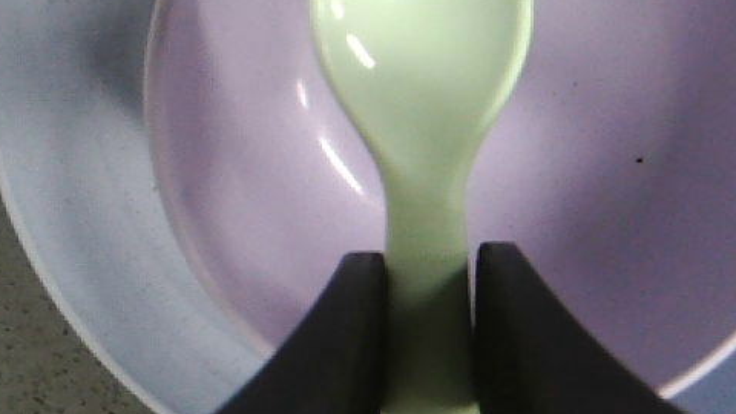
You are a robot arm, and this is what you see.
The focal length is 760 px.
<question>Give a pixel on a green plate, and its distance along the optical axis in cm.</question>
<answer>I can't spot any green plate.</answer>
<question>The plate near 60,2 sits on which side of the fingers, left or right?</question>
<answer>To center on the plate near 60,2, the arm must translate left.</answer>
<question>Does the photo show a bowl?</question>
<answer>Yes.</answer>
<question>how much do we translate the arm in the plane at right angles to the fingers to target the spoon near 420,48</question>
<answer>The horizontal and vertical correction to target the spoon near 420,48 is 0 cm to the left and 3 cm up.</answer>
